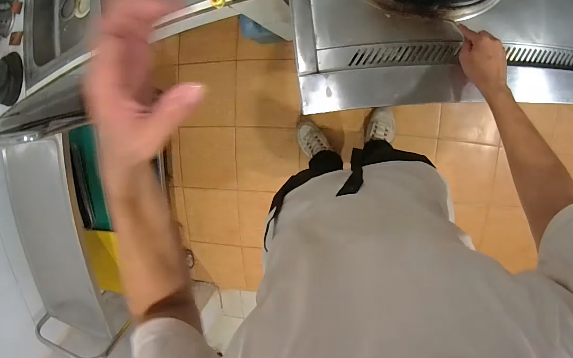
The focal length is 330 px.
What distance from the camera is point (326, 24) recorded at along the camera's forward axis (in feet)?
1.955

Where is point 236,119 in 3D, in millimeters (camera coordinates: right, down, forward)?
(-232, -272, 1489)

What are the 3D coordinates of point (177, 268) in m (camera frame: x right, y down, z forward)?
(-0.128, 0.099, 0.355)

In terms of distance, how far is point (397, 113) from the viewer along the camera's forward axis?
4.280 feet

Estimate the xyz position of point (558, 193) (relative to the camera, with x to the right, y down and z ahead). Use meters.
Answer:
(0.351, 0.011, 0.322)

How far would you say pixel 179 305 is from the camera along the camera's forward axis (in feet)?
1.196

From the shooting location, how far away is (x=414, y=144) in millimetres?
1315

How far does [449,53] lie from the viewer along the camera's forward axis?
0.569 m

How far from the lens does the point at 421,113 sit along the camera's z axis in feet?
4.311

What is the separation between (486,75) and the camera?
16.96 inches

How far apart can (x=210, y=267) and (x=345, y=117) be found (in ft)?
3.516

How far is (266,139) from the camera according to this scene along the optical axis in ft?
4.810

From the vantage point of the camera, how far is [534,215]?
35.2 cm
